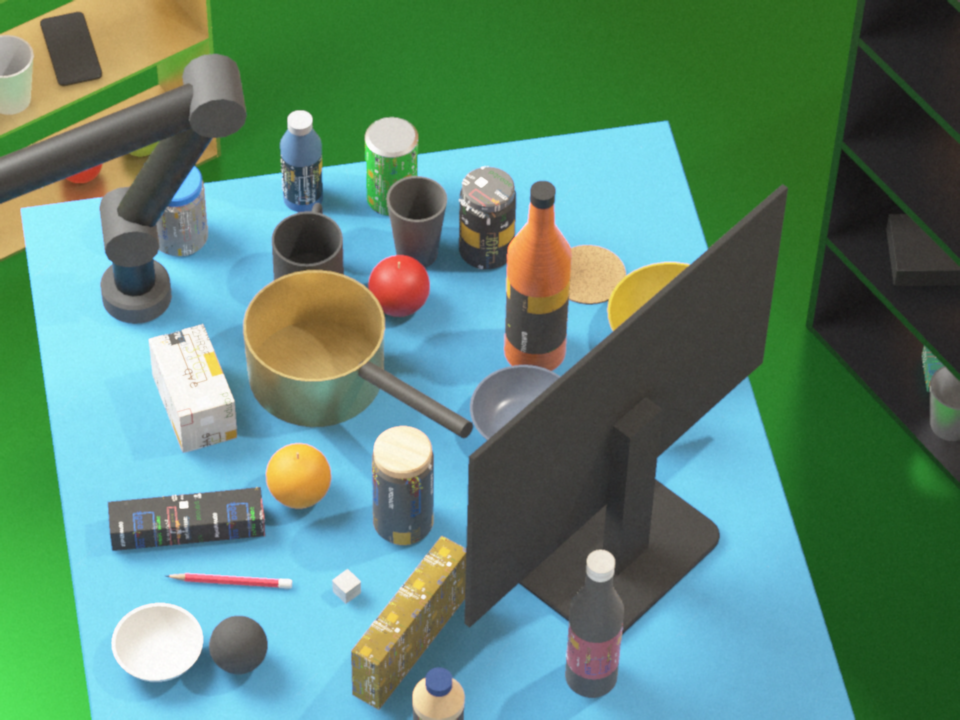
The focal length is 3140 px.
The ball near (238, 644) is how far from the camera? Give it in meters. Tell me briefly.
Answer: 3.5 metres, roughly.
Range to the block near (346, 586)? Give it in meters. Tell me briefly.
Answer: 3.6 metres or so.
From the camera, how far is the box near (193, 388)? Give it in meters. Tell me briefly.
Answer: 3.7 metres from the camera.
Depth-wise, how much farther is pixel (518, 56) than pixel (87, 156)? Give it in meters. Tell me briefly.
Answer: Close to 1.7 metres.
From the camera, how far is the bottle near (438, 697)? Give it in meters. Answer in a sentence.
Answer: I'd estimate 3.4 metres.
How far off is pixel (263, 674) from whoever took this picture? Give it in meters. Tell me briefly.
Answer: Approximately 3.6 metres.
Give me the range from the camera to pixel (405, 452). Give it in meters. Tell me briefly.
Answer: About 3.6 metres.
